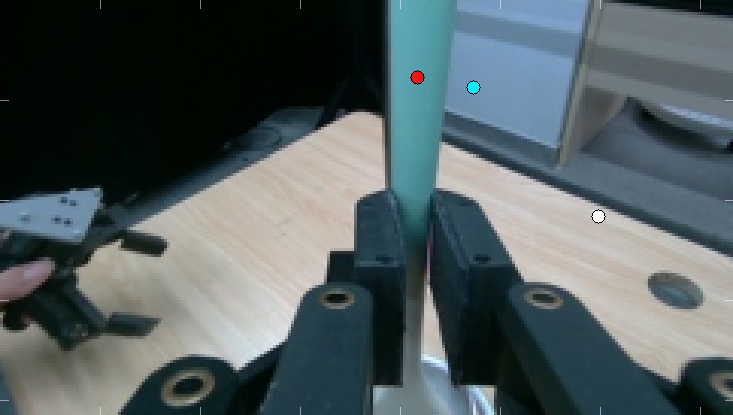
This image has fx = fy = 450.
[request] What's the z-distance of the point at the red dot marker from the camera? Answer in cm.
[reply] 8.2 centimetres
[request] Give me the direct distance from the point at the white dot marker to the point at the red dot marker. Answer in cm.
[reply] 54.2 centimetres
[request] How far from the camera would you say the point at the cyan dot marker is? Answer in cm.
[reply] 174.6 centimetres
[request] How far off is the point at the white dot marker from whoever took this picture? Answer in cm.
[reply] 54.6 centimetres
